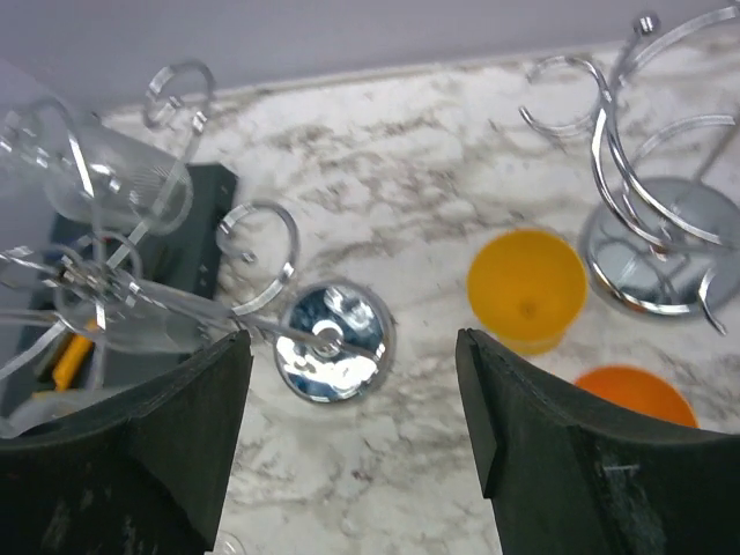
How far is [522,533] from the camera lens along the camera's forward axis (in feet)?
0.299

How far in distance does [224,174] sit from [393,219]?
242mm

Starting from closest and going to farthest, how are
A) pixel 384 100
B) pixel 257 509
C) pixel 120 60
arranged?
1. pixel 257 509
2. pixel 384 100
3. pixel 120 60

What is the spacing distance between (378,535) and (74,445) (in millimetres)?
478

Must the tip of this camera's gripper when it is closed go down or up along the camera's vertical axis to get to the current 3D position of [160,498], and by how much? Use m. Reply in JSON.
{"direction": "down", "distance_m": 0.022}

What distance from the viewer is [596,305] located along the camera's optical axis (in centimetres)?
45.7

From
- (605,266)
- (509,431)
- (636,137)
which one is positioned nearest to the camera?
(509,431)

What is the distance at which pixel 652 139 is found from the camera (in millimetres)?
477

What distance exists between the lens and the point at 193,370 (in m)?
0.108

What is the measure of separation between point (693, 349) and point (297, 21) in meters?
0.567

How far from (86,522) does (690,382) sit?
49.0cm

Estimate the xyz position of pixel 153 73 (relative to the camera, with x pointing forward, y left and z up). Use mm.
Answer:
(679, 334, 314)

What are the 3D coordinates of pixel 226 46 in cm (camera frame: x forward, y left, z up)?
(61.0, 20.0, 31.8)

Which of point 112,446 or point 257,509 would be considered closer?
point 112,446

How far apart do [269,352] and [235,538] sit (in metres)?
0.216

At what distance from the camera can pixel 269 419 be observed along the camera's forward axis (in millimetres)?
540

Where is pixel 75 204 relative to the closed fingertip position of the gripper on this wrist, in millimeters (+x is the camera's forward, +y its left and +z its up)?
(131, 180, 67)

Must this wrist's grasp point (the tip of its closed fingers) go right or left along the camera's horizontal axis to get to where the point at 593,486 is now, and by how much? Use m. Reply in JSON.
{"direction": "right", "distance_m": 0.036}

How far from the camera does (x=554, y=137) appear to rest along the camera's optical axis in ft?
1.683

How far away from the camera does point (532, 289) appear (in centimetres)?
36.1

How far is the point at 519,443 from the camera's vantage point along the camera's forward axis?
0.302ft

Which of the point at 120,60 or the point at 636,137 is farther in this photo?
the point at 120,60

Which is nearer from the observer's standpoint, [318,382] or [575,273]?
[575,273]

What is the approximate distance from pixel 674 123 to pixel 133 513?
57.6 cm

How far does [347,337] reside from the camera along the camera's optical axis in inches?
20.31

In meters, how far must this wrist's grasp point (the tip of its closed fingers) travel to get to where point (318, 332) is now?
0.387

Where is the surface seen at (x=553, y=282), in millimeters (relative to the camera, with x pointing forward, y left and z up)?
(349, -139, -1)
